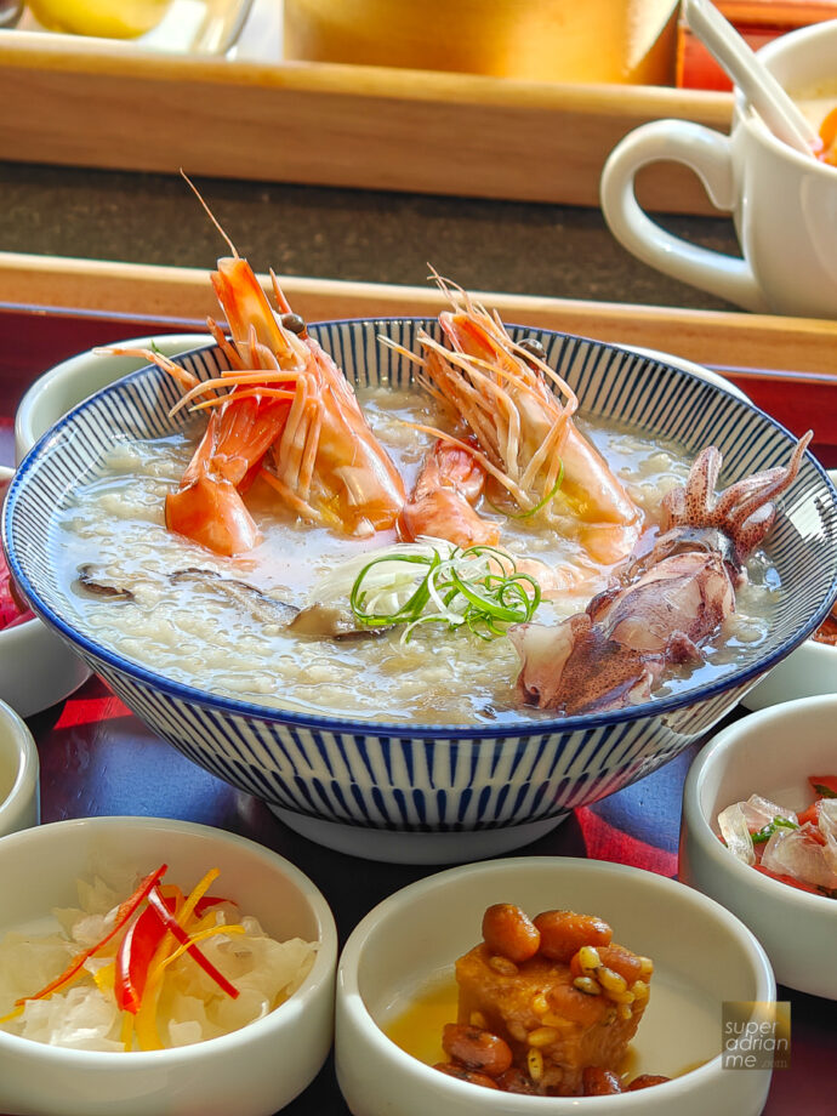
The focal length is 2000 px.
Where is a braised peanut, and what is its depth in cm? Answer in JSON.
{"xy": [570, 933], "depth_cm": 40.6}
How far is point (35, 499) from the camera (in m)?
0.49
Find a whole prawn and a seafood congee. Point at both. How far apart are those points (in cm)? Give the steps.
Whole prawn: pixel (274, 427), depth ≈ 53.5 cm
Seafood congee: pixel (416, 534), depth ≈ 50.1 cm
Gap in the image plane ≈ 4.8 cm
Depth gap = 53.5 − 50.1 = 3.4 cm
Total distance = √(gap in the image plane² + depth gap²) = √(4.8² + 3.4²) = 5.9 cm
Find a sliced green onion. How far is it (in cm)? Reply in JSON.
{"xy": [447, 591], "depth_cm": 46.8}
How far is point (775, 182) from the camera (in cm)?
65.4
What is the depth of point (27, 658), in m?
0.49
